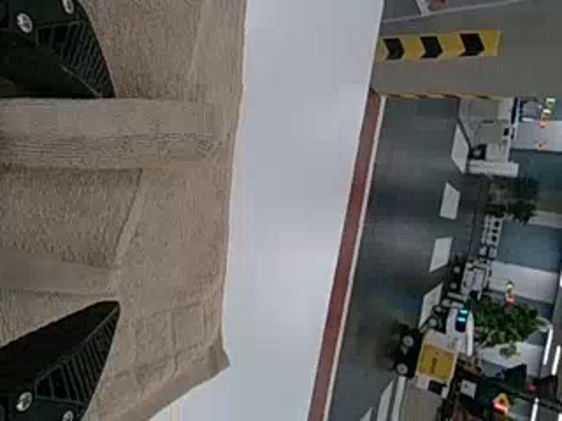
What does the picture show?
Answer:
A sideways view of a beige-brown cloth on a white table between two black gripper fingers, with a room with a dark floor, plants and equipment in the background.
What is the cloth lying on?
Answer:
The cloth is lying on a white table.
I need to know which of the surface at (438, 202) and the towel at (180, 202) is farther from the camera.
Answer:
surface at (438, 202)
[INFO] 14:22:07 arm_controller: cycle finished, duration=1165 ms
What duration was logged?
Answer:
1165 ms
